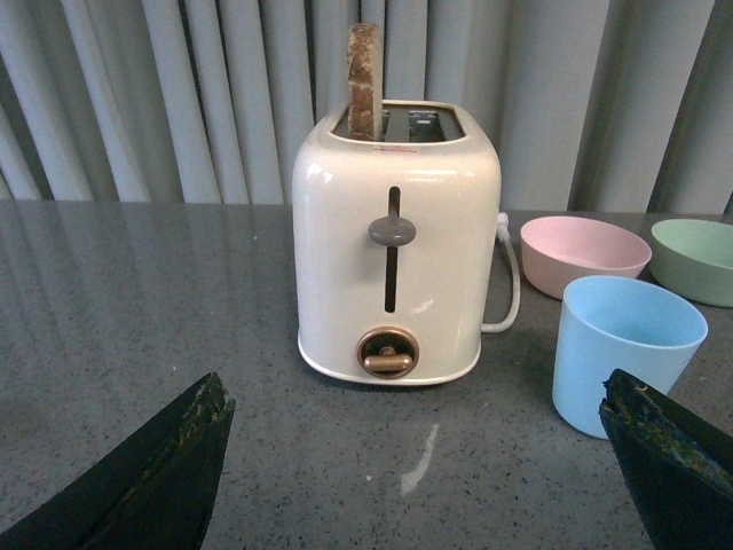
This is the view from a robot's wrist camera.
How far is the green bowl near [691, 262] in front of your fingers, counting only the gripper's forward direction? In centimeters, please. 28.3
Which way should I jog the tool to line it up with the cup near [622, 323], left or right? right
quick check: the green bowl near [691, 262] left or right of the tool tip right
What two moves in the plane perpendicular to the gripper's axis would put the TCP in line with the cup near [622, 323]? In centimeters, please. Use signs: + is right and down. [16.1, 10.5]
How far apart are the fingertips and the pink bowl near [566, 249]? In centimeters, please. 44.3
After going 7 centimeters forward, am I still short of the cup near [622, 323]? yes
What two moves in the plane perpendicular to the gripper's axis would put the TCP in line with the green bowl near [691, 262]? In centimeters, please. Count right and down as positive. [28.4, 12.0]
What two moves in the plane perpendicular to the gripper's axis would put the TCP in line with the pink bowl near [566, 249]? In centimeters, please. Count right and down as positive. [20.7, 14.5]
